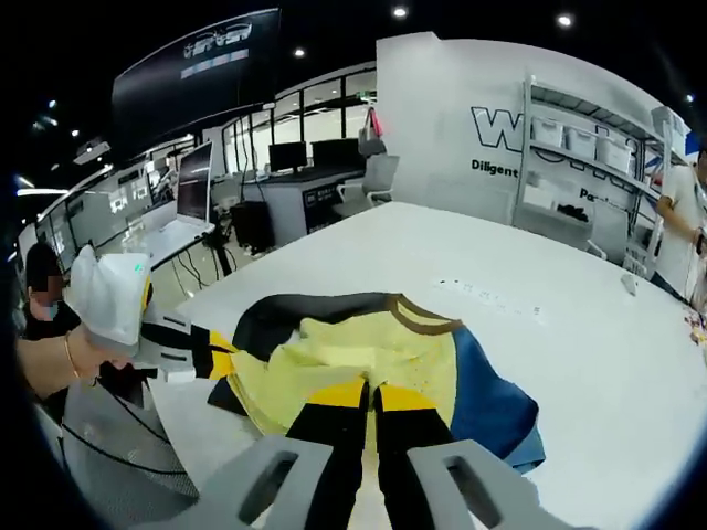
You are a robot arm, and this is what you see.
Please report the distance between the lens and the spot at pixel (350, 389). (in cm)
10.0 cm
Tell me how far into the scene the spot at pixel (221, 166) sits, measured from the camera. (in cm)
474.4 cm
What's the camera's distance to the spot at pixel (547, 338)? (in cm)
33.2 cm
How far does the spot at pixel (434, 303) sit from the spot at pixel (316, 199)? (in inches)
78.9 in
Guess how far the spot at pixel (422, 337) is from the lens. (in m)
0.364 m
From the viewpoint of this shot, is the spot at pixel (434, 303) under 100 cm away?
Yes
